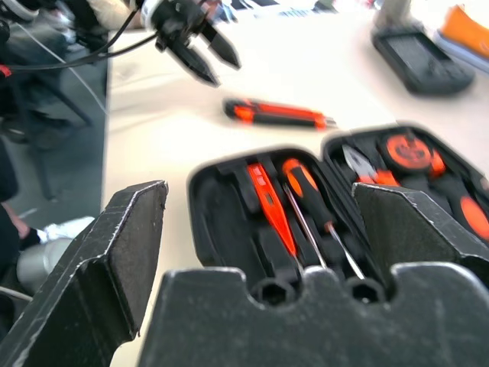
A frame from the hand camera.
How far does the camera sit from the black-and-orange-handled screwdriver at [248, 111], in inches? around 15.6 in
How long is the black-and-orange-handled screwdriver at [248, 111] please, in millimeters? around 147 mm
